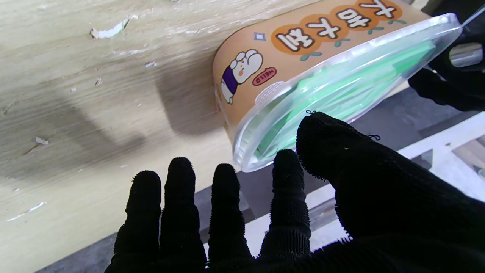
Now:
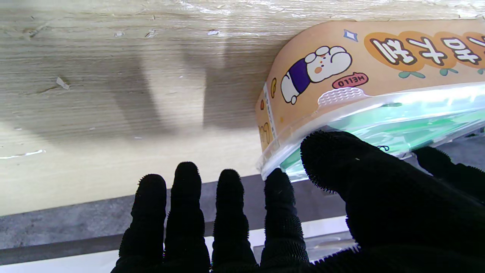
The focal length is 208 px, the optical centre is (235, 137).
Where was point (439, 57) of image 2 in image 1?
[334, 32]
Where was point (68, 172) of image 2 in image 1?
[73, 215]
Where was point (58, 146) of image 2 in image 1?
[56, 195]
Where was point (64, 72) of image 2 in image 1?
[40, 131]
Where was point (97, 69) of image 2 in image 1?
[66, 121]
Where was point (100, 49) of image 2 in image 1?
[63, 105]
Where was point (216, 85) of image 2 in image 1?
[172, 102]
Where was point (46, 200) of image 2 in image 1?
[62, 249]
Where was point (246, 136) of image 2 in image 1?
[222, 135]
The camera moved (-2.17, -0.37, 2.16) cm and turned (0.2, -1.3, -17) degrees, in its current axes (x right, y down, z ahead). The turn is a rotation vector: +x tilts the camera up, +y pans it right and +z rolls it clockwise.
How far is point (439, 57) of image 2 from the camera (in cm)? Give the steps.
Same point in image 1: (334, 32)
Lens distortion: small
Corrected for the turn = (334, 32) rotated by (-0.2, 1.3, 17) degrees = (366, 66)
Shift in x = 366 - 439 = -73 px
Pixels from centre = 366 - 235 = 131 px
Depth = (focal length * move right - pixels from centre * move ahead) / shift = (208 * (-2.17) - 131 * 2.16) / (-73) = (-451.36 - 282.96) / (-73) = -734.32 / (-73) = 10.1 cm
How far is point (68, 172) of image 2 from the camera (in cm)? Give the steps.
Same point in image 1: (73, 215)
Lens distortion: small
Corrected for the turn = (73, 215) rotated by (-0.2, 1.3, 17) degrees = (65, 165)
Shift in y = 165 - 172 = -7 px, too small to triangulate
Depth by eye: about 21.9 cm
